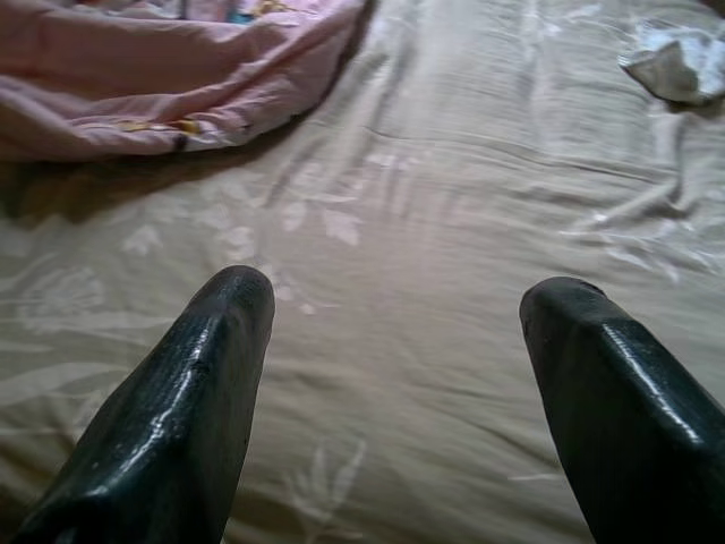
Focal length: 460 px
is pixel x=559, y=86 closer than 100 cm to the camera
Answer:
yes
Camera-to-pixel x=454, y=57 range in cm? Just the number.
Answer:
56.5
Report the depth value at pixel x=664, y=264. Give it in cm. Just the number.
Answer:
40.7
Can you tell how far pixel x=122, y=292 is from the camera in cm? Just the number.
Answer:
34.8
Please report the distance between the lens and pixel x=79, y=214. Give it in cm. Just the number.
Answer:
38.5
I'd like the distance from the camera to pixel x=399, y=322. Give it in cm. Just the number.
Answer:
35.3
what is distance of pixel x=231, y=450 to the camera
Give it in cm. Just the number.
Answer:
7.3
